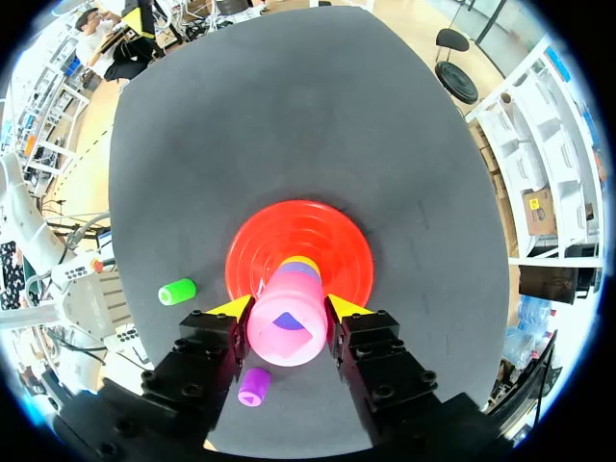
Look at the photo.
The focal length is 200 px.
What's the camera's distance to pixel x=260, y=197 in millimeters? About 246mm.
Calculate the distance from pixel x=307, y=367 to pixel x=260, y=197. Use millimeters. About 233mm.
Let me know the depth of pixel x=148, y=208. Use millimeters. About 259mm.
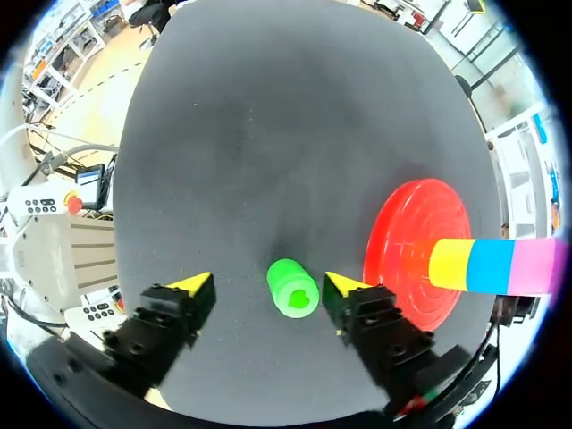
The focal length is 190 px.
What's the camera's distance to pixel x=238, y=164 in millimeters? About 146mm.
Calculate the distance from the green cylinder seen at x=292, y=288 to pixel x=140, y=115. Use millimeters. About 217mm.
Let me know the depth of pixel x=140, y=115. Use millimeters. About 148mm.
